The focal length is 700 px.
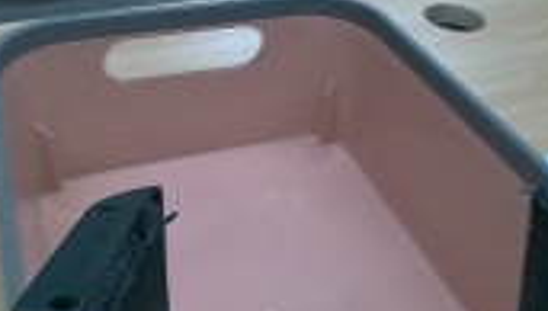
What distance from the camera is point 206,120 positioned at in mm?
386

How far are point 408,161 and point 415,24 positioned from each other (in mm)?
239

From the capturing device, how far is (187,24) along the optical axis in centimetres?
35.4

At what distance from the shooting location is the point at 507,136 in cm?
27.7

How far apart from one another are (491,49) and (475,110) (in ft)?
0.839

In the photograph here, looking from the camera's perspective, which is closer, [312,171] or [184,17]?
[184,17]

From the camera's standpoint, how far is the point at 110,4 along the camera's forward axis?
5.949 ft

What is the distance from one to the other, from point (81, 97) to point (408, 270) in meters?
0.183

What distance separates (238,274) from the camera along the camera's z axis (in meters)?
0.324

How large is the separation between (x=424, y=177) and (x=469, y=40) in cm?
24.2

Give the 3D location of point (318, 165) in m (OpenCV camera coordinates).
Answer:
(0.025, 0.006, 0.394)

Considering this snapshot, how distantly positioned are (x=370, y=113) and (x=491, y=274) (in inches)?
4.58

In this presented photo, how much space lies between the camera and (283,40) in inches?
14.77

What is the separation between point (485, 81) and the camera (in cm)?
49.1

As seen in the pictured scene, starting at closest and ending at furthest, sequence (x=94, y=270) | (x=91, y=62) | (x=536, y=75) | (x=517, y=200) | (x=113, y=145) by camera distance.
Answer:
(x=94, y=270)
(x=517, y=200)
(x=91, y=62)
(x=113, y=145)
(x=536, y=75)

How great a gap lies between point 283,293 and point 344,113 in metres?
0.123

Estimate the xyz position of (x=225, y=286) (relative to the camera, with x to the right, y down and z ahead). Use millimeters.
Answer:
(-22, 61, 318)

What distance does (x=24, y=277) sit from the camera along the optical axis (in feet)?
0.668

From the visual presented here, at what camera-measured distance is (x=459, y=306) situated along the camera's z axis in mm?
315

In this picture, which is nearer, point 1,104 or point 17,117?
point 1,104

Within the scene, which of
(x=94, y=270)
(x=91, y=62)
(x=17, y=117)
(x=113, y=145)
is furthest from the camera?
(x=113, y=145)

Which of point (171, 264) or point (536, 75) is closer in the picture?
point (171, 264)

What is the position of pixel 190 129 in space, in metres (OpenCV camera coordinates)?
(-0.046, -0.014, 0.386)
